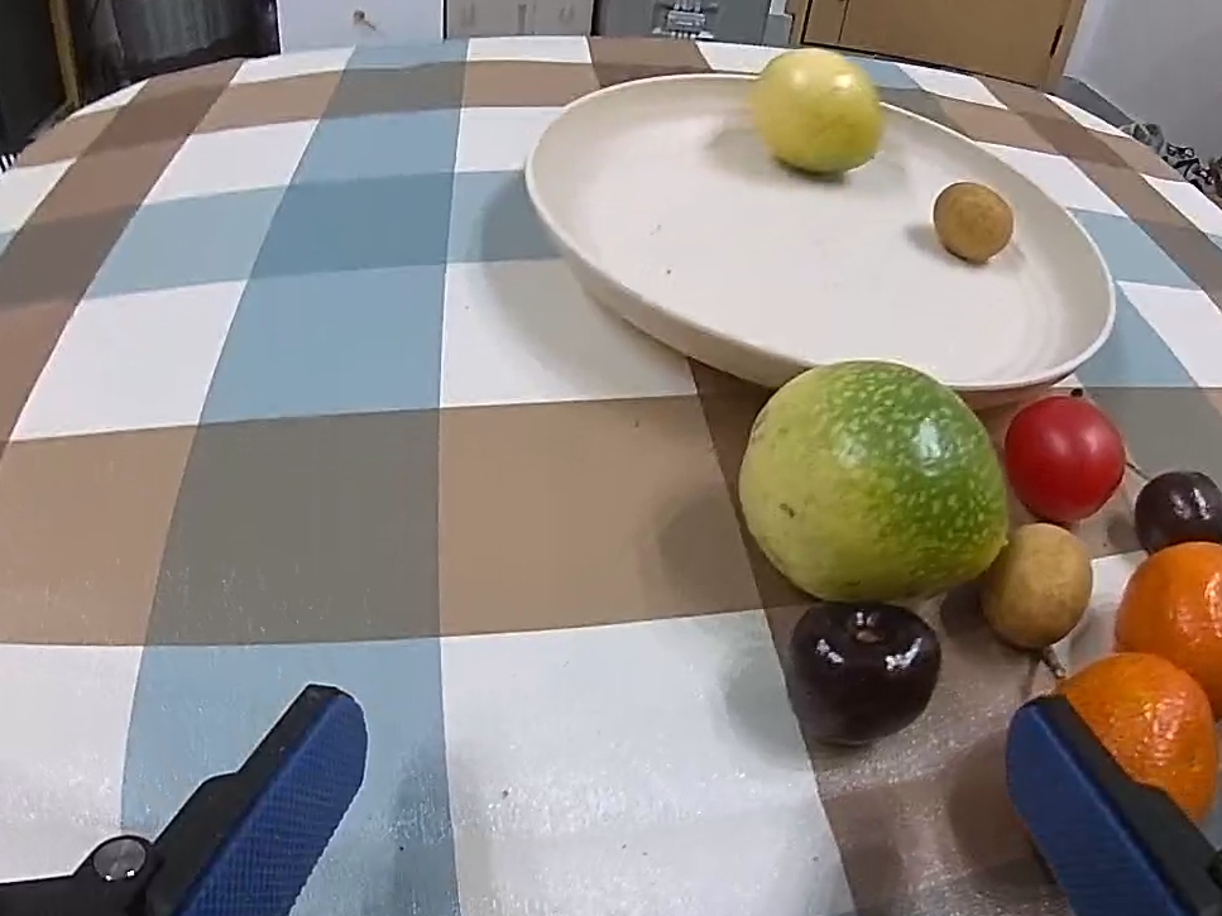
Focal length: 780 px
Prompt: Is the green fruit at (867, 480) more than 0.08 m in width?
Response: no

Prompt: whats closer to the camera the green fruit at (867, 480) or the small brown round fruit at (972, 224)
Tell me briefly.
Response: The green fruit, by the look of it.

Prompt: Which is more close to camera, the dark cherry at (861, 662) or the white plate? Tell me briefly.
Response: Closer: the dark cherry

